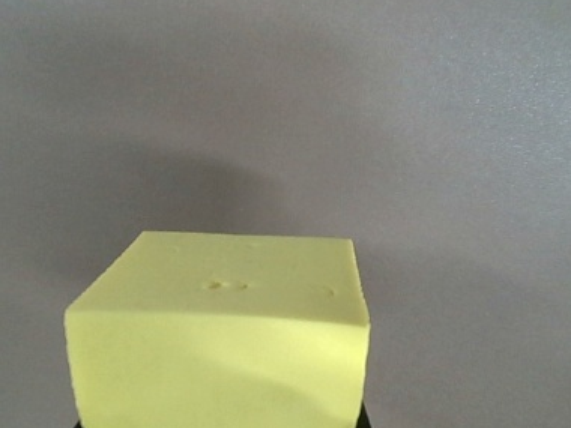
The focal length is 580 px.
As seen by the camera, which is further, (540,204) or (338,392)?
(540,204)

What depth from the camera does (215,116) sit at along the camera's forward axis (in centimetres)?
25.0

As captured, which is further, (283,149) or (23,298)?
(23,298)

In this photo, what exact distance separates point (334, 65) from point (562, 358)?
16.4cm

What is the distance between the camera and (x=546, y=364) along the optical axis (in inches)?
10.38

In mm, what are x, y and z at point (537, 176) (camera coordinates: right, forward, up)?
(105, 244, 16)

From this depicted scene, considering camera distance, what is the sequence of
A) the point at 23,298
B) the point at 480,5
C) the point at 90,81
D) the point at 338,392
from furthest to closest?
the point at 23,298
the point at 90,81
the point at 480,5
the point at 338,392

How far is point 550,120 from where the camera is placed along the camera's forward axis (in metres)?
0.238

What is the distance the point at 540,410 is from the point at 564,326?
1.66 inches

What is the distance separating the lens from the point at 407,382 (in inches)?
10.69

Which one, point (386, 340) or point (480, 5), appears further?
point (386, 340)

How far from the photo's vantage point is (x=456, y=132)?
0.796ft

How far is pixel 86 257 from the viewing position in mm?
270

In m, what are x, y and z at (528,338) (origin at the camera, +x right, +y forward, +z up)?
(0.107, 0.262, -0.055)

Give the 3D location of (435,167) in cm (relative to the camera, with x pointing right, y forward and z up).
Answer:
(6.3, 24.7, 2.0)

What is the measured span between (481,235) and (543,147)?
0.044 m

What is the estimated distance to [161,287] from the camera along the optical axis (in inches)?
5.12

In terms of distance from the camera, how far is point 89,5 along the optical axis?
0.243 meters

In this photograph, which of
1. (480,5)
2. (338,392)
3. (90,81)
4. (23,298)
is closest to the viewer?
(338,392)

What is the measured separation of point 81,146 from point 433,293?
6.70 inches

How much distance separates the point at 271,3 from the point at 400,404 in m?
0.189

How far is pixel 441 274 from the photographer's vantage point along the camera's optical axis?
0.258 metres

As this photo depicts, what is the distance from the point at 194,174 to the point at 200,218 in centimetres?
2.0
